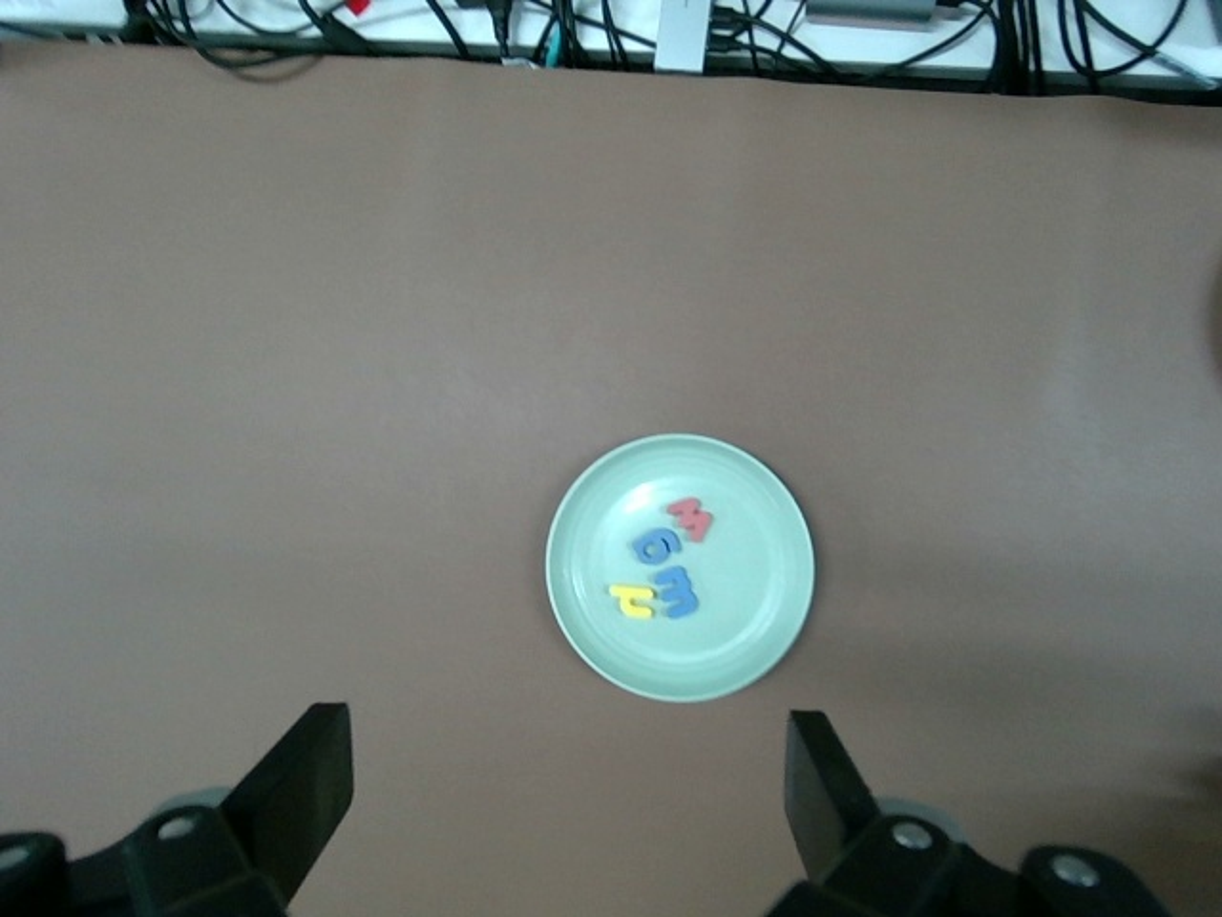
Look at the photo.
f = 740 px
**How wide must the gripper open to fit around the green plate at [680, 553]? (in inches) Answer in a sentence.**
The width across the green plate at [680, 553] works out to 7.9 in.

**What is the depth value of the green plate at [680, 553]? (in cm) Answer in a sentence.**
In camera coordinates, the green plate at [680, 553] has a depth of 57.4 cm.

